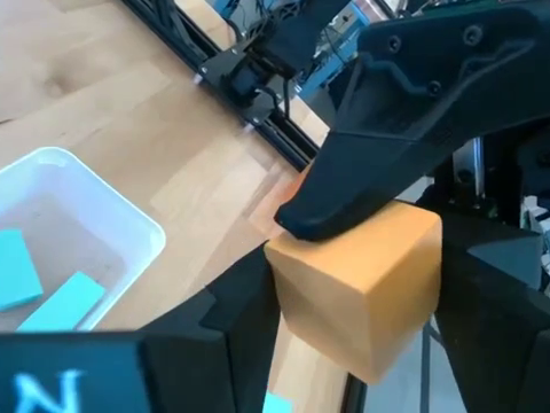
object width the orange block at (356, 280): 4 cm
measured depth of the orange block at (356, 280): 8 cm
